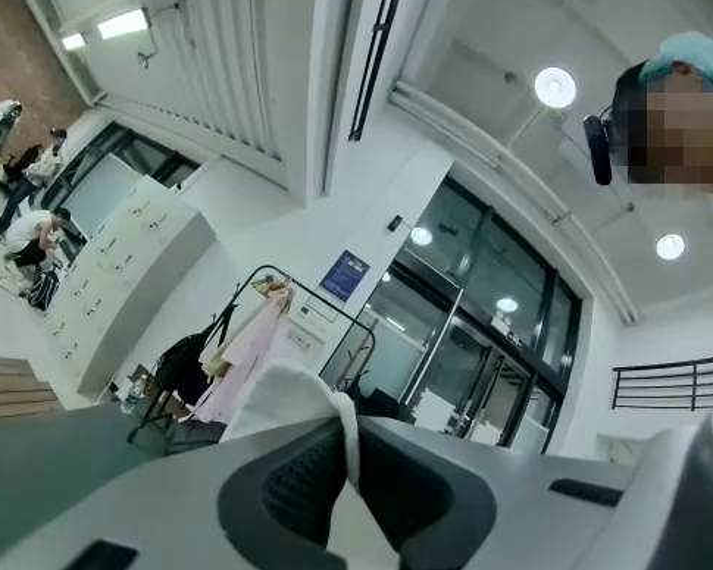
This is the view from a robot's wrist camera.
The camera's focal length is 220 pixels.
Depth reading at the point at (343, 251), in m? 2.2
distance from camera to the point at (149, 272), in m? 1.4
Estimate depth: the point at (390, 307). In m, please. 2.6
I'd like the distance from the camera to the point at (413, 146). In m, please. 3.0
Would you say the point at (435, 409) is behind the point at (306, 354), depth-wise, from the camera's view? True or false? true
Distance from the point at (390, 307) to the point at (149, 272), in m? 2.4
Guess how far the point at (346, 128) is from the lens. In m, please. 1.7
